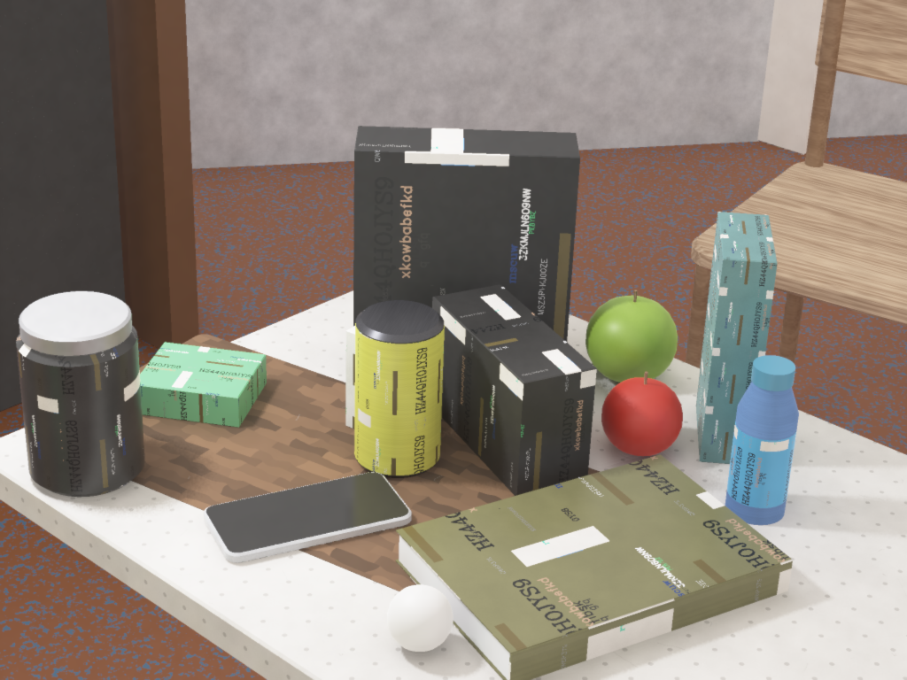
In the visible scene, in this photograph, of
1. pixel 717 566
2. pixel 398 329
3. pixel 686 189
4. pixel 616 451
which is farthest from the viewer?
pixel 686 189

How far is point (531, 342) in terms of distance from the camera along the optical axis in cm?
126.8

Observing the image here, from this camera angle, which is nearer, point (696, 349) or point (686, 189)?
point (696, 349)

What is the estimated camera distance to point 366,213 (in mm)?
1348

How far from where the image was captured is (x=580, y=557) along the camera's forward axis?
3.759ft

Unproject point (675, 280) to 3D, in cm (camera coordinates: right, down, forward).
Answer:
(43.2, -11.6, 327.5)

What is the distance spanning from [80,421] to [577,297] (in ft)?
6.74

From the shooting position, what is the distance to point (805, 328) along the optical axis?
3.10 m

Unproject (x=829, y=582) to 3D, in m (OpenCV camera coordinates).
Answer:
(0.263, 0.169, 1.176)

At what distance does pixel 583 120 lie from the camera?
12.650 feet

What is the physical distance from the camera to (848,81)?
3956 mm

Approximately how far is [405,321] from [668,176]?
2594 millimetres

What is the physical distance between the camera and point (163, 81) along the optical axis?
2701mm

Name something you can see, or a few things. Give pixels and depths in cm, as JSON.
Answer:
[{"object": "book", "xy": [591, 566], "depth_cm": 113.7}]

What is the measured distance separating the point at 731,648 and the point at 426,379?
299 millimetres

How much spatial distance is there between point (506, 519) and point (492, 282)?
0.26 meters

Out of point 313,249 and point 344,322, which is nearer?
point 344,322

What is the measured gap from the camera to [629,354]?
1.38m
